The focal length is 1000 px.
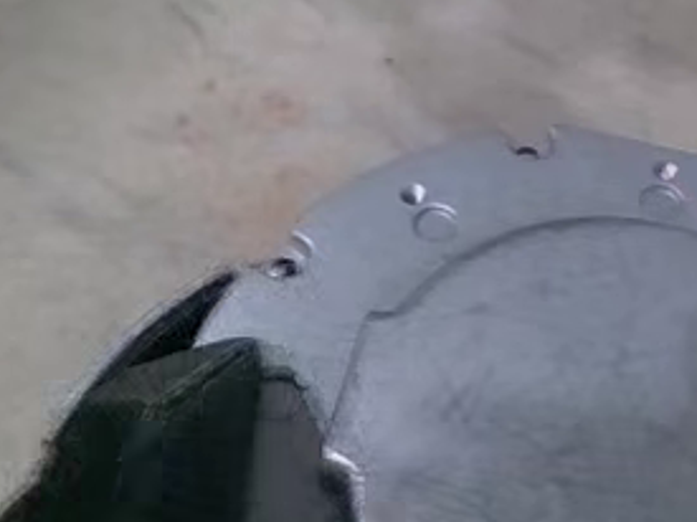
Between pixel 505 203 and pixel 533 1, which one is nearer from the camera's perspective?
pixel 505 203

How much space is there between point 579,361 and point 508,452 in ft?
0.04

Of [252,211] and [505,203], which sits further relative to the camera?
[252,211]

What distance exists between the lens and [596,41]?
0.586ft

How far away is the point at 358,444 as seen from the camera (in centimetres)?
9.6

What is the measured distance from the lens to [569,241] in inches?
4.21

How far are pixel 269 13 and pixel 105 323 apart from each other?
2.62 inches

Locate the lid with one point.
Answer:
[589, 502]

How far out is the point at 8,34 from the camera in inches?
6.67

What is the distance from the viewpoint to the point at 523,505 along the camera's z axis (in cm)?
9.1

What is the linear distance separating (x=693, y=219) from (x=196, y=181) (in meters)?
0.08

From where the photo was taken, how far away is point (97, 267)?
0.476ft

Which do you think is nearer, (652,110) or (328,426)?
(328,426)

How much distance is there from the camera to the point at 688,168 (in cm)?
11.5

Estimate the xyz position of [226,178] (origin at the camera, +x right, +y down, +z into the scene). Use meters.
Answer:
(-0.018, -0.012, 0.157)

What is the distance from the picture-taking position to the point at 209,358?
3.70 inches

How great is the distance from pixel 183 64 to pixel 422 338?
86 mm

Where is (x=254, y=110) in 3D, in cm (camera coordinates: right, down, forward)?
(-1.5, -2.4, 16.6)
